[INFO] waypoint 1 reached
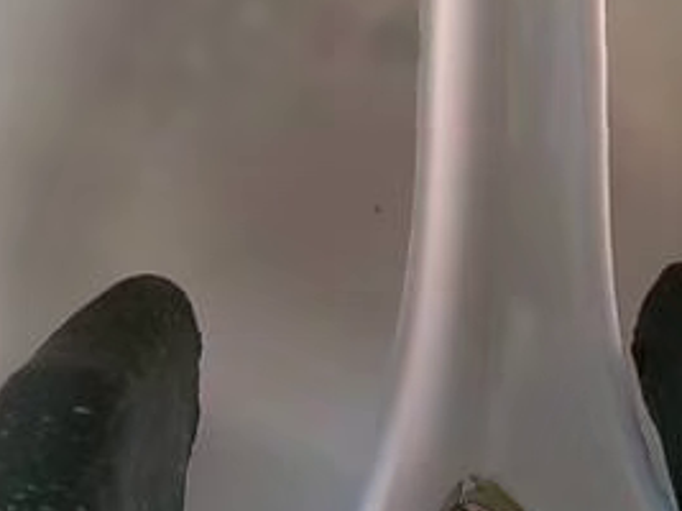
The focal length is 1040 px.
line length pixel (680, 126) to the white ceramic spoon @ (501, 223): 1.1 inches.
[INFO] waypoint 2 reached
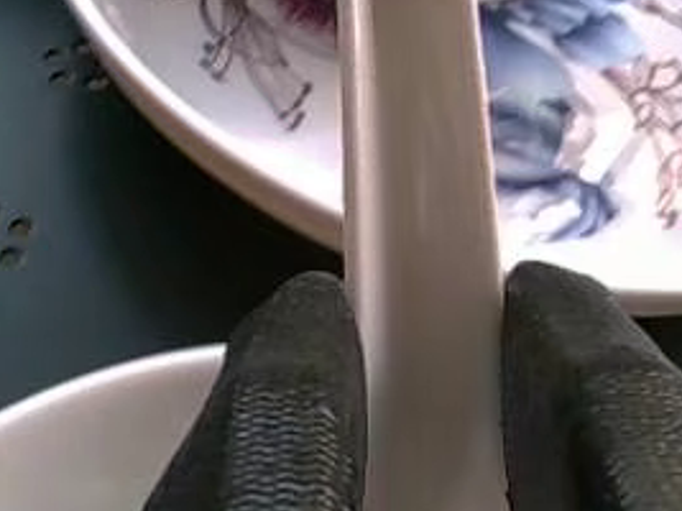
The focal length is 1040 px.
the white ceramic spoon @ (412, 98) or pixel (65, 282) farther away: Pixel (65, 282).
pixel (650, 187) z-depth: 8.7 inches.
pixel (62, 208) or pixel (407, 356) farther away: Pixel (62, 208).
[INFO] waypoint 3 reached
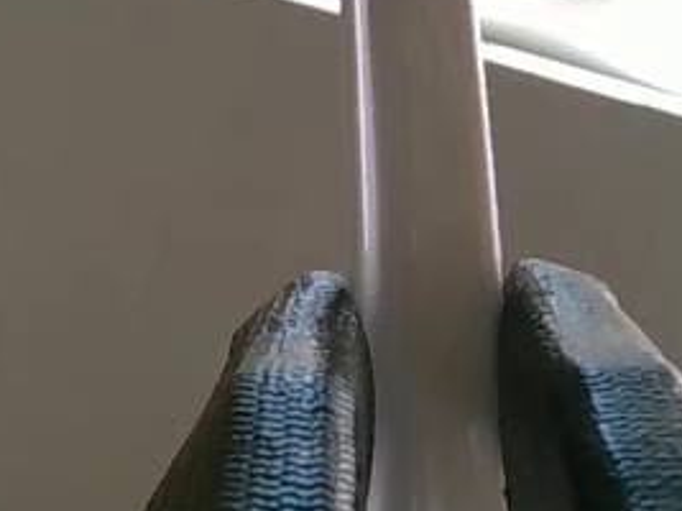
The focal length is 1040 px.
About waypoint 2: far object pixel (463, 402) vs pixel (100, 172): Pixel (100, 172).
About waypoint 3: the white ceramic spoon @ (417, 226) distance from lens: 4.1 inches.
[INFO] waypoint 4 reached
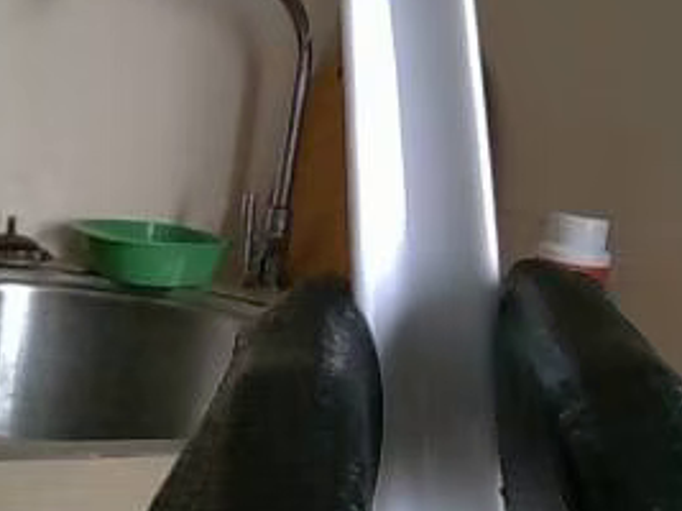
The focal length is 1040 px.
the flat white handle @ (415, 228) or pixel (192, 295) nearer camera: The flat white handle @ (415, 228).
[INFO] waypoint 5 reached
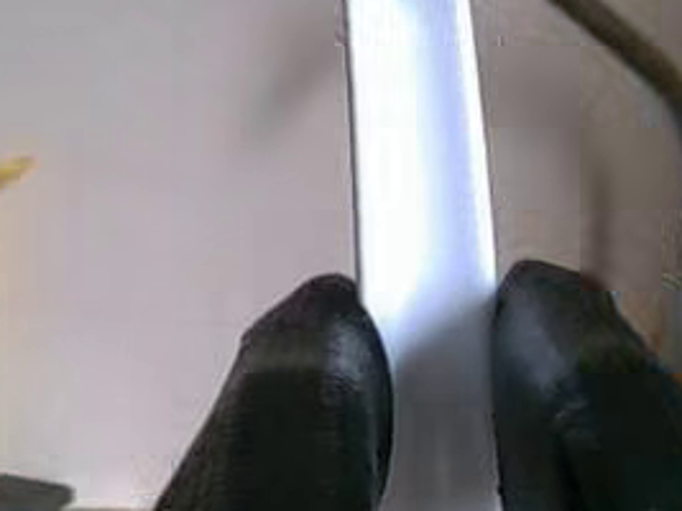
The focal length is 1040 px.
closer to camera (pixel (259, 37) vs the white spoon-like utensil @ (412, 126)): The white spoon-like utensil @ (412, 126).
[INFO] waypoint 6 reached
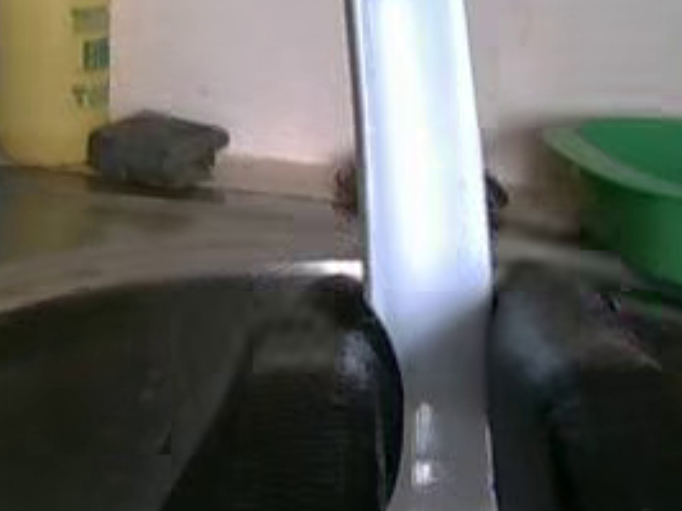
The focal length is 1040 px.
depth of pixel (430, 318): 4.0 inches.
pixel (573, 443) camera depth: 2.6 inches.
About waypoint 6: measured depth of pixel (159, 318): 14.6 inches.
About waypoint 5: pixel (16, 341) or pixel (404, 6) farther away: Pixel (16, 341).
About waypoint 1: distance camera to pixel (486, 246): 4.0 inches.
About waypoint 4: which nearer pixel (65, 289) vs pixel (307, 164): Pixel (65, 289).
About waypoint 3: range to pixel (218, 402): 2.9 inches.
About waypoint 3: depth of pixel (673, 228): 17.6 inches.
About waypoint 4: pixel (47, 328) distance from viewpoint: 33.4 inches.
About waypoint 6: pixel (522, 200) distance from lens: 18.2 inches.
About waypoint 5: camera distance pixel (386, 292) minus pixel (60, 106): -18.7 inches.
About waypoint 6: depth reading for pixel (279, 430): 2.6 inches.
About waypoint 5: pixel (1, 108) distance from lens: 22.5 inches.
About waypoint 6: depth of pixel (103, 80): 17.6 inches.
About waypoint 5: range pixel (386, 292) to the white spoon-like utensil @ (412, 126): 0.7 inches.
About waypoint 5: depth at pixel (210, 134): 23.5 inches.
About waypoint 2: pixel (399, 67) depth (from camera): 4.6 inches.
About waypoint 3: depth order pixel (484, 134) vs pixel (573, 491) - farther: Pixel (484, 134).
